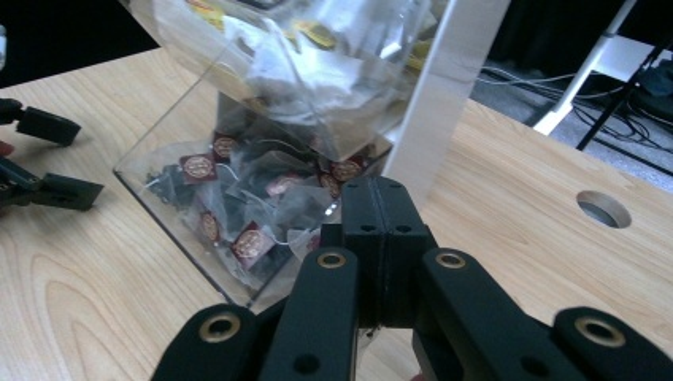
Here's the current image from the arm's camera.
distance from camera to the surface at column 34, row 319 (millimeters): 214
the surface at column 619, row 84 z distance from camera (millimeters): 1589
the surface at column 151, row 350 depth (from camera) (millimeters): 209
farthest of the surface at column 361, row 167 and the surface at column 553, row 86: surface at column 553, row 86
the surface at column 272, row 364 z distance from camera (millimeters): 48
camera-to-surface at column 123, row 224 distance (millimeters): 270
